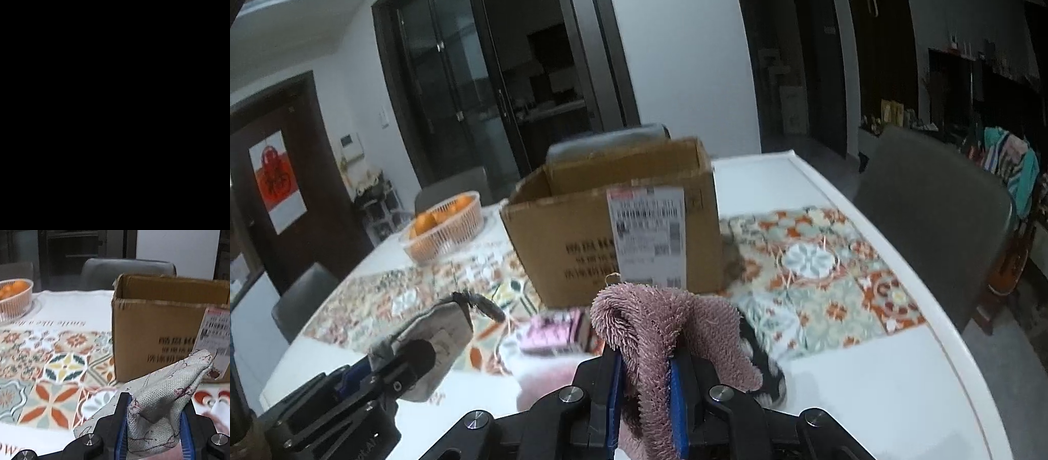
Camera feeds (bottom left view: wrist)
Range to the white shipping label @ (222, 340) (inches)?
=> Approximately 12.0 inches.
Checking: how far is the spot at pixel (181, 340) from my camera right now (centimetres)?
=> 31.2 centimetres.
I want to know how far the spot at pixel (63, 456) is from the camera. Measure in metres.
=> That's 0.069 metres.
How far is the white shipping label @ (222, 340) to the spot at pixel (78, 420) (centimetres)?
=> They're about 24.9 centimetres apart.
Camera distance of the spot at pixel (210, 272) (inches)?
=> Roughly 56.7 inches from the viewpoint.
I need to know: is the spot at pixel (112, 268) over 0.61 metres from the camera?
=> Yep
